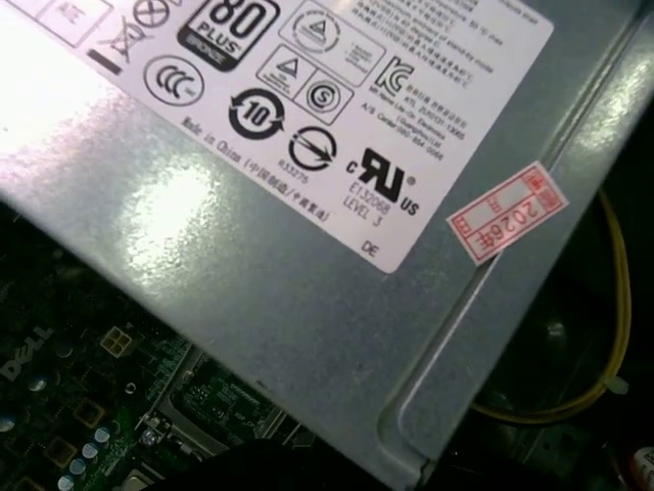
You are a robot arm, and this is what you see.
Question: please estimate depth for the spot at pixel [56, 352]
Answer: 17.5 cm

Question: please estimate depth for the spot at pixel [280, 92]
Answer: 5.1 cm

Question: please estimate depth for the spot at pixel [244, 400]
Answer: 17.9 cm

Question: please estimate depth for the spot at pixel [232, 296]
Answer: 4.7 cm

Question: please estimate depth for the spot at pixel [102, 412]
Answer: 16.7 cm

Question: please estimate depth for the spot at pixel [126, 150]
Answer: 4.8 cm

Question: The spot at pixel [214, 384] — depth?
Answer: 17.9 cm

